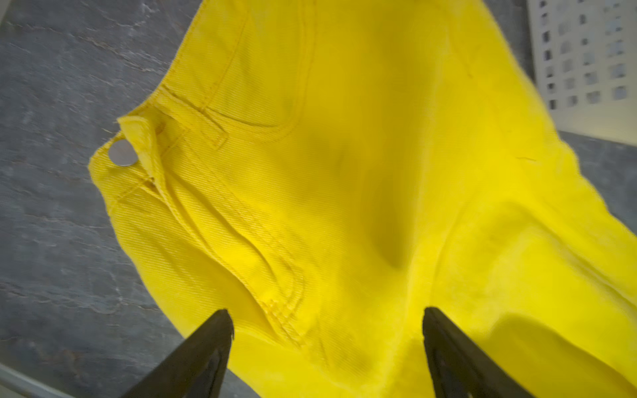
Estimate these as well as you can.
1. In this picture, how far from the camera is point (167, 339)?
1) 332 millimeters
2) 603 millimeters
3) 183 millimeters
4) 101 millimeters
3)
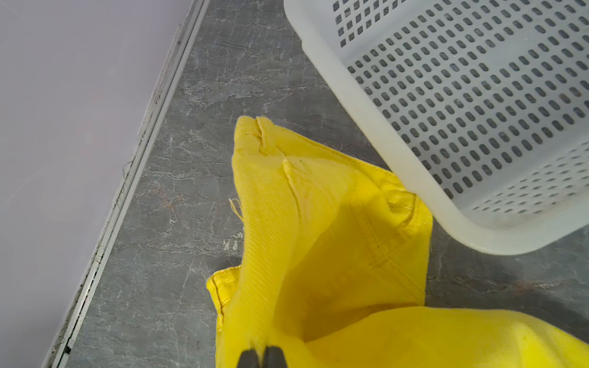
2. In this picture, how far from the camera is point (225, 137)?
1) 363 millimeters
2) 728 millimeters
1)
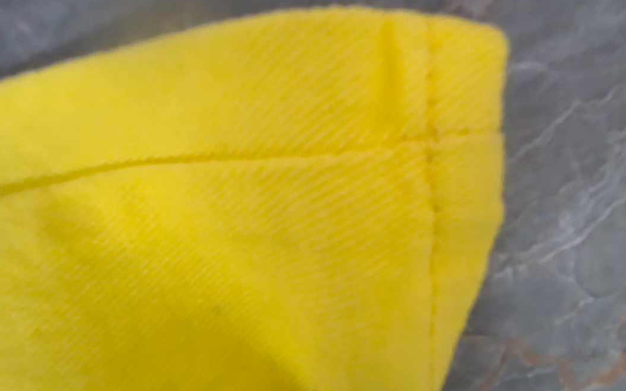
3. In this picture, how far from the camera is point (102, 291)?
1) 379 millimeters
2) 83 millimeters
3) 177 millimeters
2)
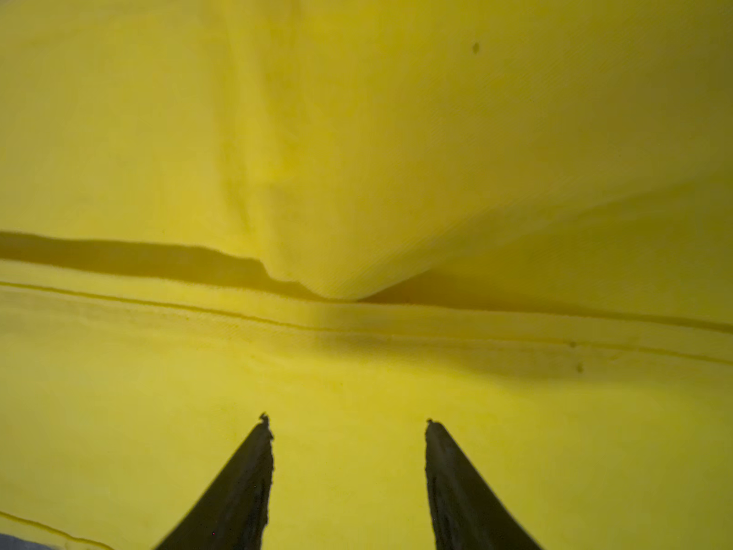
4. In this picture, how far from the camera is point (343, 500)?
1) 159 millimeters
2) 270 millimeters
1)
